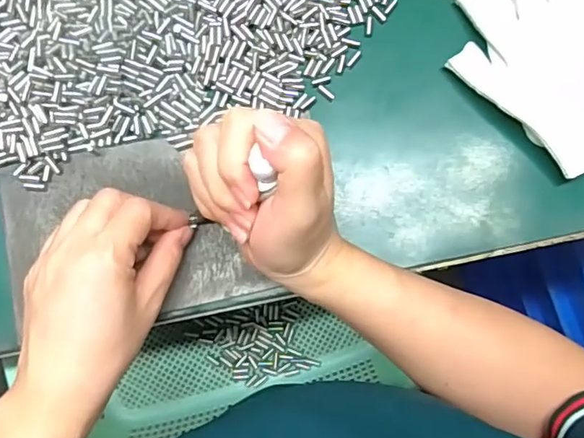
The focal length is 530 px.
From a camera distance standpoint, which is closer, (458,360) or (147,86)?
(458,360)

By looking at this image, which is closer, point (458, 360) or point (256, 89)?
point (458, 360)

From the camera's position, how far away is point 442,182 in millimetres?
343

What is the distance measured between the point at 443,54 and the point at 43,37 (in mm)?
266

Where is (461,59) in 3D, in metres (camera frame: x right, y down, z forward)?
(0.113, -0.107, 0.339)

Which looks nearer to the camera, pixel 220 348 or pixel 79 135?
pixel 79 135

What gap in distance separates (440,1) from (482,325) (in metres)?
0.219

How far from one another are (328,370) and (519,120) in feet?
0.849

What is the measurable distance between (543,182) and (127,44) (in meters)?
0.284

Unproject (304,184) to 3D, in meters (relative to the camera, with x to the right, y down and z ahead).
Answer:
(0.006, -0.016, 0.227)

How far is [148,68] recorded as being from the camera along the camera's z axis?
0.343 meters

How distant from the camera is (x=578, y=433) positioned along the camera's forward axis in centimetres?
26.9

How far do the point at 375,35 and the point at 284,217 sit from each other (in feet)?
0.591

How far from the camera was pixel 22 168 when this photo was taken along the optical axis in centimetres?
34.7

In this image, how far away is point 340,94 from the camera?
1.150 ft

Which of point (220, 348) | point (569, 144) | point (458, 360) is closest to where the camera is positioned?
point (458, 360)

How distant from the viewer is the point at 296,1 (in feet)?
1.148

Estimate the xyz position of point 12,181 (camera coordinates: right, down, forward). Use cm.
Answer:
(-17.9, -2.6, 34.9)

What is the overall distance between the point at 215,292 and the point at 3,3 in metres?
0.241

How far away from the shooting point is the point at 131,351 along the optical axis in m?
0.293

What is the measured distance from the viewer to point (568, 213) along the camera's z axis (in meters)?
0.335

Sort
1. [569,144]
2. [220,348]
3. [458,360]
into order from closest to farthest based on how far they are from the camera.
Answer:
[458,360]
[569,144]
[220,348]

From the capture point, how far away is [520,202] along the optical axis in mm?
337
